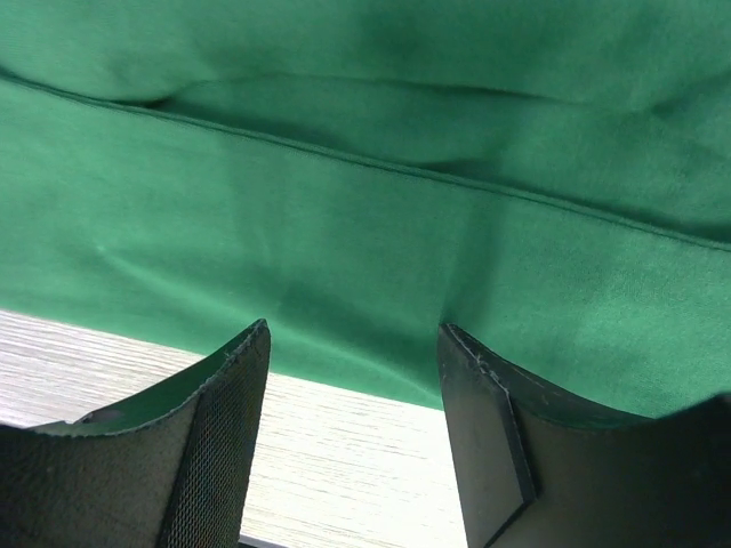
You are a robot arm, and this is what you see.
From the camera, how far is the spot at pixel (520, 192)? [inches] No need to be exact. 5 in
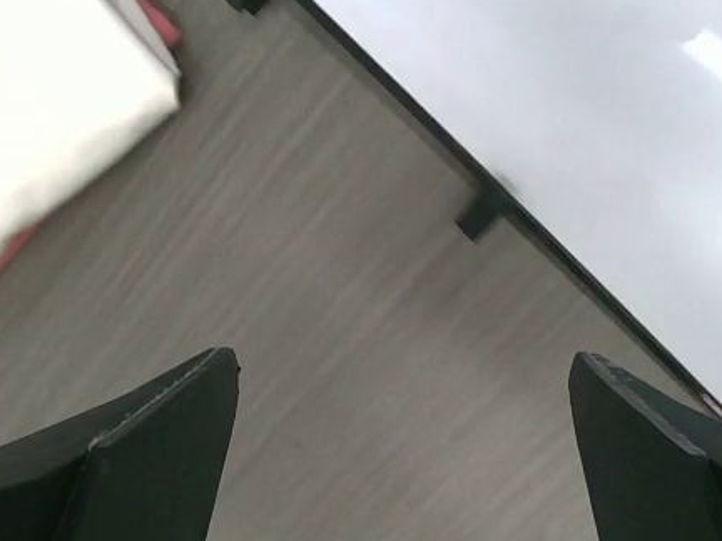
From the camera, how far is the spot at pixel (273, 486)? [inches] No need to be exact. 14 in
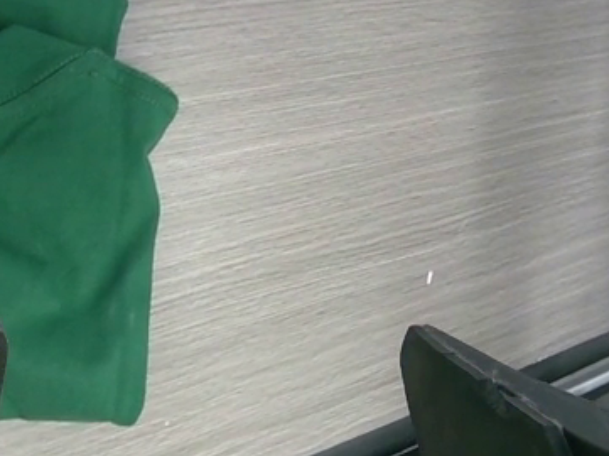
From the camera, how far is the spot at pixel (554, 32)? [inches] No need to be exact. 18 in
